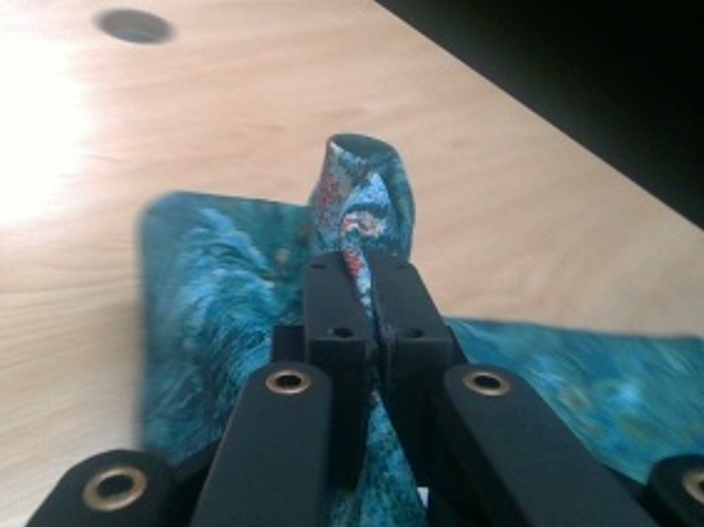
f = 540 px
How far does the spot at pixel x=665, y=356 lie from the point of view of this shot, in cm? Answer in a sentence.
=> Relative to the camera, the spot at pixel x=665, y=356 sits at a depth of 22.9 centimeters.
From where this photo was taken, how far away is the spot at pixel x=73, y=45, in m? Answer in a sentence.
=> Seen from the camera, the spot at pixel x=73, y=45 lies at a depth of 0.314 meters.
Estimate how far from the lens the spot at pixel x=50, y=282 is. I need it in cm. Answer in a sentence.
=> The spot at pixel x=50, y=282 sits 19.7 centimeters from the camera.
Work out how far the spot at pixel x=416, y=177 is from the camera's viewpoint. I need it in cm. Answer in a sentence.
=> The spot at pixel x=416, y=177 appears at a camera distance of 32.7 centimeters.
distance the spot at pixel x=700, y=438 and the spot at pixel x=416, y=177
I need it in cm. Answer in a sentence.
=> Between the spot at pixel x=700, y=438 and the spot at pixel x=416, y=177, the distance is 18.9 centimeters.
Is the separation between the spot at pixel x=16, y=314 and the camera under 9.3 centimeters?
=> No.
